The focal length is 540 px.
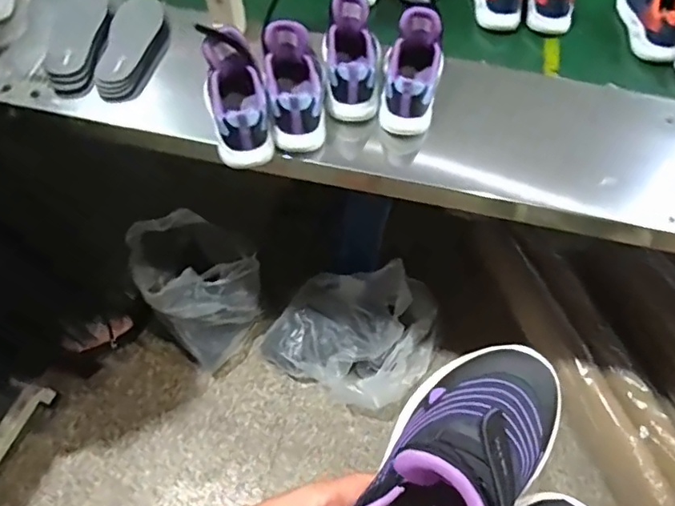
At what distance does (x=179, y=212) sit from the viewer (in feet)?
4.263

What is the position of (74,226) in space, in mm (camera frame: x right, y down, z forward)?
(-524, -49, 1123)

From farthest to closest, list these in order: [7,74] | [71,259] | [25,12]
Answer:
1. [71,259]
2. [25,12]
3. [7,74]

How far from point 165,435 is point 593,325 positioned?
106.1cm

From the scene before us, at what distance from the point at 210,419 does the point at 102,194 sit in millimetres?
564

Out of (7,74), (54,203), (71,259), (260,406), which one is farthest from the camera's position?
(260,406)

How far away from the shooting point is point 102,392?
52.52 inches

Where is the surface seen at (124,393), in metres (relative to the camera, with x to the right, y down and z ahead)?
(-0.508, 0.340, 1.311)

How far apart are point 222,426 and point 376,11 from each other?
0.960m

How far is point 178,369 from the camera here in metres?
1.350

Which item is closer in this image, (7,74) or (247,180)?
(7,74)

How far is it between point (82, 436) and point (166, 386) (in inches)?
8.30

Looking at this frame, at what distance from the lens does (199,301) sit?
1.220 metres

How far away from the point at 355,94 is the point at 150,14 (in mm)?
377

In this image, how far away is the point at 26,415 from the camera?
120.4 centimetres

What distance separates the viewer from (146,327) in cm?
139.6

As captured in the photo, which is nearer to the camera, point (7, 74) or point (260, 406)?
point (7, 74)

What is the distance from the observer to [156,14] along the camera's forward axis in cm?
88.7

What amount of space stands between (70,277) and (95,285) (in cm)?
7.4

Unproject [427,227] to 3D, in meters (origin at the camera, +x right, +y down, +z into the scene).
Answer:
(0.243, -0.065, 1.433)

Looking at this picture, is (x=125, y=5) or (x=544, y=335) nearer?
(x=125, y=5)

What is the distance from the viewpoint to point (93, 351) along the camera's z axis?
1346 mm

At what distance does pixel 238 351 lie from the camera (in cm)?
137.9
